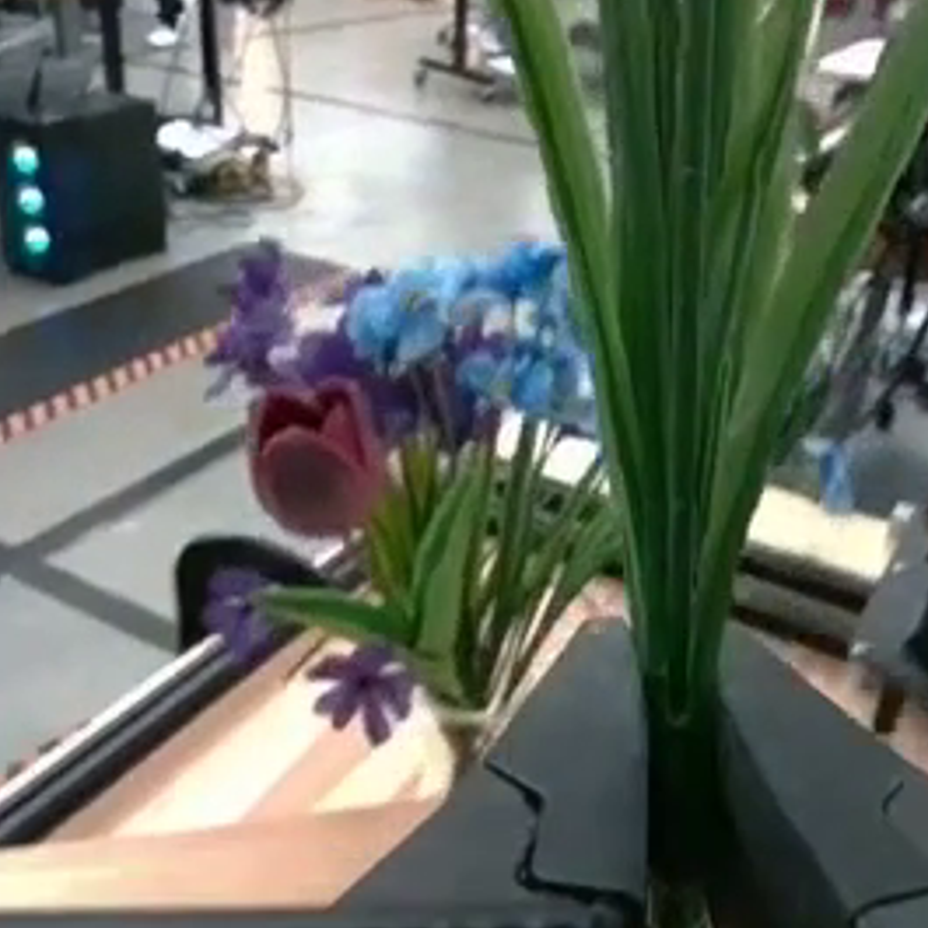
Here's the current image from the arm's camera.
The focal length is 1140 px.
Q1. Looking at the maroon tulip at pixel [313, 442], how wide is it? Reply in plain English.
A1. The maroon tulip at pixel [313, 442]: about 3.2 centimeters.

Q2. Could you estimate how far the maroon tulip at pixel [313, 442] is from the camera? Reply in plain English.
A2. Approximately 28.8 centimeters.

